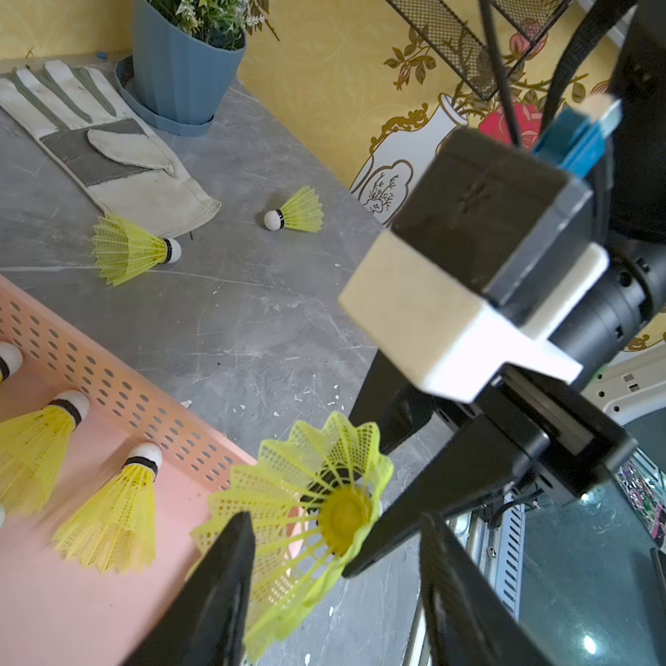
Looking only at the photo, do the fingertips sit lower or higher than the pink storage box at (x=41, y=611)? higher
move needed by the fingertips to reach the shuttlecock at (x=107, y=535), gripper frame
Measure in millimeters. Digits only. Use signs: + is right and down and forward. [-157, +155, +108]
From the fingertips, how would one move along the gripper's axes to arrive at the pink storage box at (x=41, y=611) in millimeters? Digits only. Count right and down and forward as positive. [-187, +176, +73]
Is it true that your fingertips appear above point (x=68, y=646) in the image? yes
